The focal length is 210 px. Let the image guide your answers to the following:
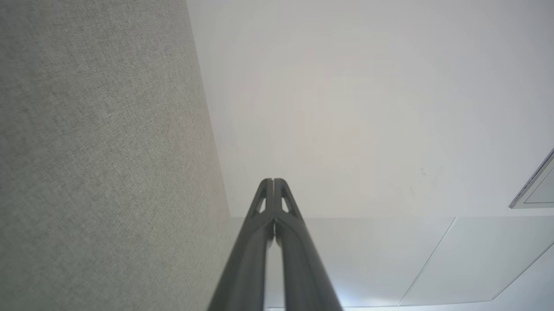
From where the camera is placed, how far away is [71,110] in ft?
0.433

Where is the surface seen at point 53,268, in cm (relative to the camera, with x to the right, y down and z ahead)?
(-13.3, 7.3, 12.1)

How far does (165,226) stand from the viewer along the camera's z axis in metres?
0.235

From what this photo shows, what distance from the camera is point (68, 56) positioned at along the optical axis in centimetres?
13.0

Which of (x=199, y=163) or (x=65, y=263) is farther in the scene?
(x=199, y=163)

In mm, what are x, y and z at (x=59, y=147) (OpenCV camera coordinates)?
(-130, -1, 125)

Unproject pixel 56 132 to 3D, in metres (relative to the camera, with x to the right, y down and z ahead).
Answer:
(-0.130, -0.009, 0.123)

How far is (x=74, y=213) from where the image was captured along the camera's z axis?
5.31 inches

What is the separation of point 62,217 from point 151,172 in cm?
8.7

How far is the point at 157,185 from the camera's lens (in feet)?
0.723

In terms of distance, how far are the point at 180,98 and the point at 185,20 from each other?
0.131 m

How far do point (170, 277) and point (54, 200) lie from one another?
175 mm

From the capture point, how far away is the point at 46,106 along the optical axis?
11.8 cm

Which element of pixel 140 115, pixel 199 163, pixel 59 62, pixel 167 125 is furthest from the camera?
pixel 199 163

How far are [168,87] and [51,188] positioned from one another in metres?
0.159

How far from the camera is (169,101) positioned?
0.820 ft

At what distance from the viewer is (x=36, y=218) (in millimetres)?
113

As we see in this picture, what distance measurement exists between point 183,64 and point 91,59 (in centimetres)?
15.8

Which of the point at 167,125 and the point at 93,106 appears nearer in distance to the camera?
the point at 93,106

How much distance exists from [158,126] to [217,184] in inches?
8.97

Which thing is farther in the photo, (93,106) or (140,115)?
(140,115)

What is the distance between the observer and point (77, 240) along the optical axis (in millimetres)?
137

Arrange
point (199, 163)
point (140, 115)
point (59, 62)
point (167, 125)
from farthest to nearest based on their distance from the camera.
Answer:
point (199, 163) > point (167, 125) > point (140, 115) > point (59, 62)
